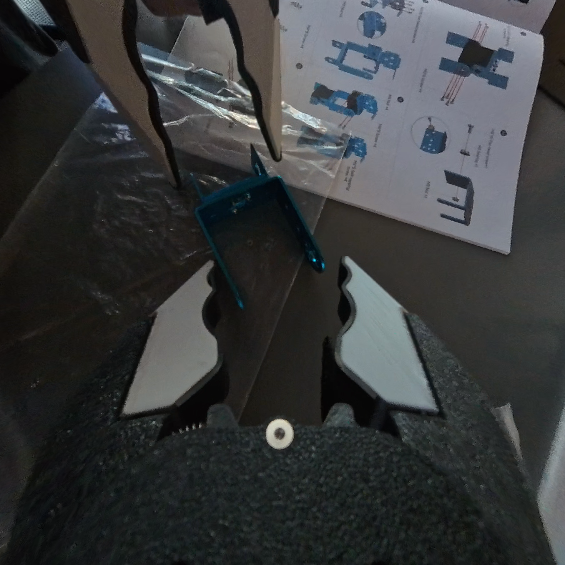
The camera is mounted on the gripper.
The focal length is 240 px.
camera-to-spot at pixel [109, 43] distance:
4.2 inches
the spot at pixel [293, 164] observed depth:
6.9 inches
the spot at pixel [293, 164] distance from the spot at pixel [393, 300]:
5.0 inches
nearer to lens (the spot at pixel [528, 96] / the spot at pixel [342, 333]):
the spot at pixel [342, 333]
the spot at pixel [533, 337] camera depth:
6.7 inches
